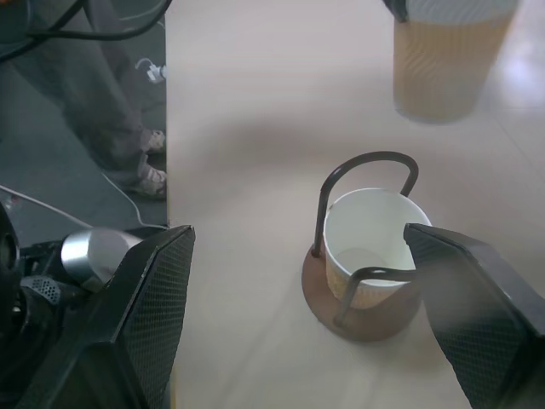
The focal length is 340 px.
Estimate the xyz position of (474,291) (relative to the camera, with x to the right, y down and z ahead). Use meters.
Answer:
(0.044, 0.018, 0.070)

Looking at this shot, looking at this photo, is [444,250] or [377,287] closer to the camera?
[444,250]

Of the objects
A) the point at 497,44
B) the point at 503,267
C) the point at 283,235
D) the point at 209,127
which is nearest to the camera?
the point at 503,267

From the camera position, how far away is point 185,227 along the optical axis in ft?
0.320

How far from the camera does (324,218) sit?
9.70 inches

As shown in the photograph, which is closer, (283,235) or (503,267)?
(503,267)

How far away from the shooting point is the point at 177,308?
0.086 m

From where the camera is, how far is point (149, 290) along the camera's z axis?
0.068 m

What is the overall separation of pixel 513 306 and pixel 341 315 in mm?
210

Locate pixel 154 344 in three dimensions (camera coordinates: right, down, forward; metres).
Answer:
(-0.023, 0.029, 0.069)

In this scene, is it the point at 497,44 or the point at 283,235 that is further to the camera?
the point at 283,235

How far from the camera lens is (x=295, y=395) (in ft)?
0.844

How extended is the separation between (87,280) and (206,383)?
0.764 feet

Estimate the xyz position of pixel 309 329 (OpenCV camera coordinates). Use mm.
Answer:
(35, 105, 281)

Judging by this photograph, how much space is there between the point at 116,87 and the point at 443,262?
1068mm

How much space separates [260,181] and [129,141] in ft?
2.832

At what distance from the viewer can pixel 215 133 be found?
0.407m

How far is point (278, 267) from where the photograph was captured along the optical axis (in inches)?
12.28

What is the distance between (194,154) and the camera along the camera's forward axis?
1.284ft

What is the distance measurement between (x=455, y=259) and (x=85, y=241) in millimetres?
441

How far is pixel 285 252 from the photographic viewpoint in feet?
1.044

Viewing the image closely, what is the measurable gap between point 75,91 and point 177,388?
84.9 cm

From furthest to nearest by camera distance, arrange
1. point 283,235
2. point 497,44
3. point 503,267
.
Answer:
point 283,235 → point 497,44 → point 503,267
